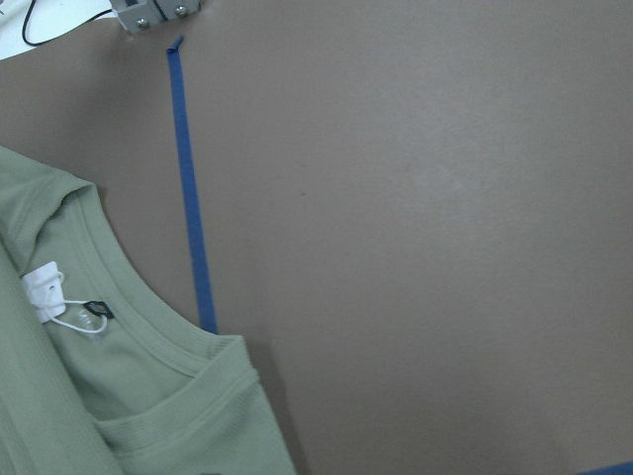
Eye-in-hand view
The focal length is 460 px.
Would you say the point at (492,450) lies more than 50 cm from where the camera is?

Nope

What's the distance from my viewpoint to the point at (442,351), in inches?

It's 9 in away.

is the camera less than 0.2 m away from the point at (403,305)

Nope

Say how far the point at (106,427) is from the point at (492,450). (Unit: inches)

Looks like 8 in.

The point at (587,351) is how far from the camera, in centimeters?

The depth is 23 cm.

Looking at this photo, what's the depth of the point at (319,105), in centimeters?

32 cm.

